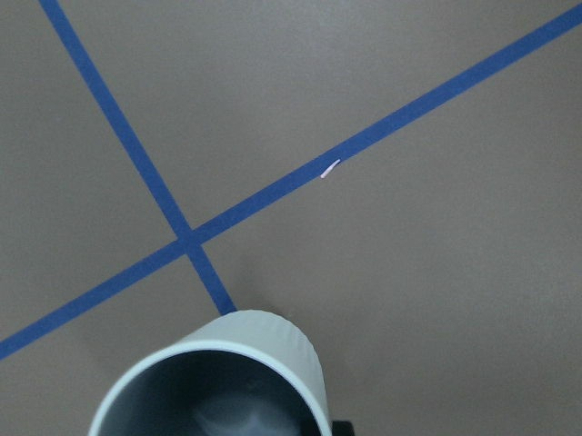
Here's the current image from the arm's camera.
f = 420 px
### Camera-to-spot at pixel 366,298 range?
0.246 m

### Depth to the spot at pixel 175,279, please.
0.253 m

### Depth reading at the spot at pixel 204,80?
0.250 m

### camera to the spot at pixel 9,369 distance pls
0.260 m

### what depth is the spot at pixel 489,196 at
0.241 m

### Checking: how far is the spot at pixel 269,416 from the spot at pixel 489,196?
0.175 m

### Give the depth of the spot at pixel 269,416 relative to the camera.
0.233 m

